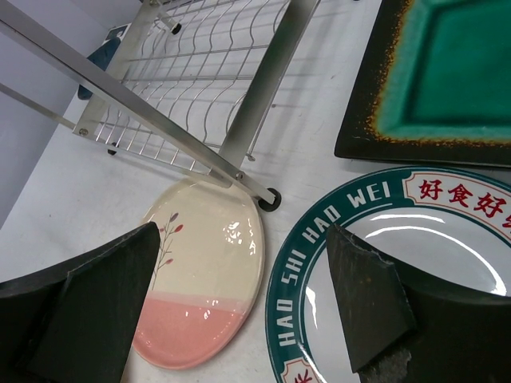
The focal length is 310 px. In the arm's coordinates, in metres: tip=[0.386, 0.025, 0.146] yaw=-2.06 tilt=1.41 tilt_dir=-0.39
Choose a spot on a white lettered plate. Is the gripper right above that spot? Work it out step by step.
White lettered plate: at (441, 219)
Going straight down, the gripper lands at: (338, 282)
Offset right in the image ≈ 0.080 m
Offset up in the image ≈ 0.031 m
Image right, in the arm's axes = (cos(yaw), sin(yaw)) = (cos(-2.06), sin(-2.06)) = (-0.470, -0.883)
Image up, in the arm's axes = (-sin(yaw), cos(yaw)) = (0.883, -0.470)
Move = offset right × image right + offset up × image up = 0.080 × (-0.470, -0.883) + 0.031 × (0.883, -0.470) = (-0.010, -0.085) m
Target = tip + move = (0.386, 0.025) + (-0.010, -0.085) = (0.376, -0.060) m
Length of the move = √((-0.010)² + (-0.085)²) = 0.086 m
Lined up (within 0.02 m)? 0.086 ≥ 0.02, so no
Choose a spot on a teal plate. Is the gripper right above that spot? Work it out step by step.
Teal plate: at (429, 100)
Going straight down, the gripper lands at: (338, 282)
Offset right in the image ≈ 0.097 m
Offset up in the image ≈ 0.129 m
Image right, in the arm's axes = (cos(yaw), sin(yaw)) = (cos(-2.06), sin(-2.06)) = (-0.470, -0.883)
Image up, in the arm's axes = (-sin(yaw), cos(yaw)) = (0.883, -0.470)
Move = offset right × image right + offset up × image up = 0.097 × (-0.470, -0.883) + 0.129 × (0.883, -0.470) = (0.068, -0.146) m
Target = tip + move = (0.386, 0.025) + (0.068, -0.146) = (0.454, -0.121) m
Length of the move = √(0.068² + (-0.146)²) = 0.161 m
Lined up (within 0.02 m)? 0.161 ≥ 0.02, so no
